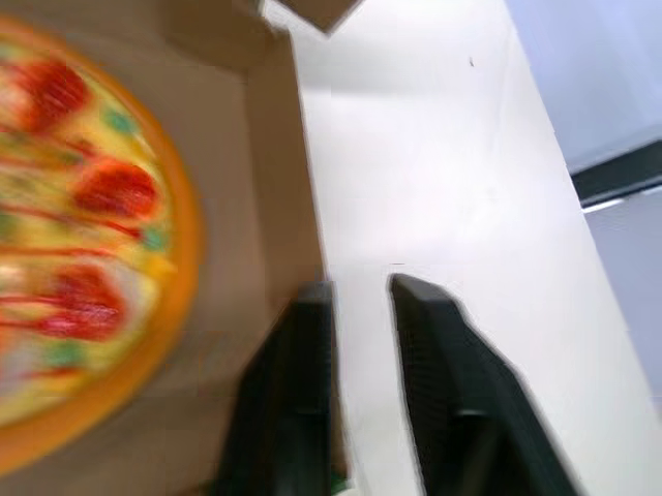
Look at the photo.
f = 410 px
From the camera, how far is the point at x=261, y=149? It's roughly 21.2 centimeters from the lens.
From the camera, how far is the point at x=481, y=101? It's roughly 38.7 centimeters from the lens.
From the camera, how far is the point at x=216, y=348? It's roughly 17.8 centimeters from the lens.
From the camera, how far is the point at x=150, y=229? It's roughly 16.2 centimeters from the lens.
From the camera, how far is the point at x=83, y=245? It's roughly 14.5 centimeters from the lens.
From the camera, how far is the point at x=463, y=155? It's roughly 34.2 centimeters from the lens.
